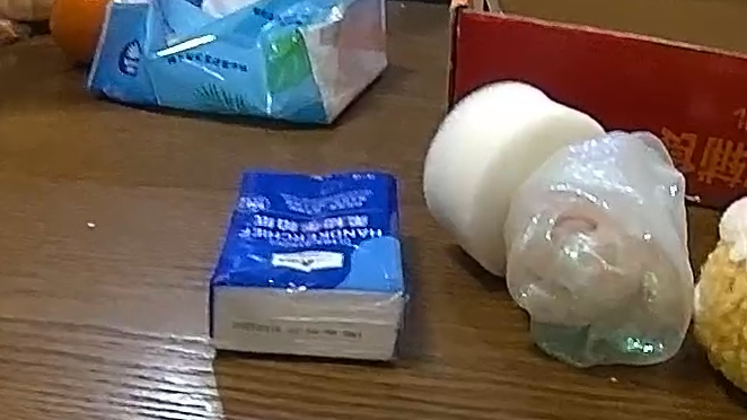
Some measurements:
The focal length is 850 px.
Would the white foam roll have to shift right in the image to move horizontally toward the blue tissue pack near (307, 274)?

no

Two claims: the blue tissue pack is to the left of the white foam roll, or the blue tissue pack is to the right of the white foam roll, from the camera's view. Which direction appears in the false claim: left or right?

right

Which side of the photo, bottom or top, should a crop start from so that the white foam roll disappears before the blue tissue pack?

top

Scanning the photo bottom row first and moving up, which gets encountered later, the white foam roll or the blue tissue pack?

the white foam roll

